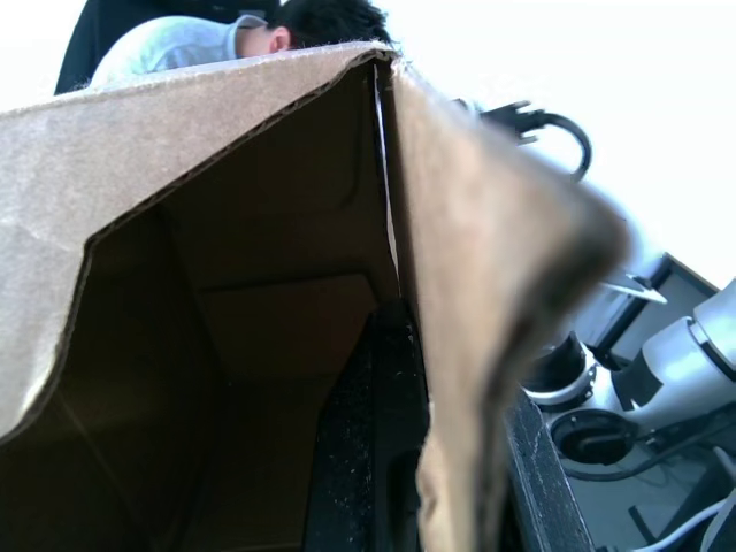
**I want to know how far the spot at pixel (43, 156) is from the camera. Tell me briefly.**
The spot at pixel (43, 156) sits 5.6 centimeters from the camera.

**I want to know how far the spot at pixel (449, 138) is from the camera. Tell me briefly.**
The spot at pixel (449, 138) sits 6.6 centimeters from the camera.

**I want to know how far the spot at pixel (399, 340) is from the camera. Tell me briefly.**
The spot at pixel (399, 340) sits 7.6 centimeters from the camera.

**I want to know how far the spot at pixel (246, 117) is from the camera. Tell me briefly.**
The spot at pixel (246, 117) sits 5.6 centimeters from the camera.

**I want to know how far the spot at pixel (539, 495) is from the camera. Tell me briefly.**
The spot at pixel (539, 495) sits 6.0 centimeters from the camera.

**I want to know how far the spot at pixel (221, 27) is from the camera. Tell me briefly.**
The spot at pixel (221, 27) sits 87.3 centimeters from the camera.

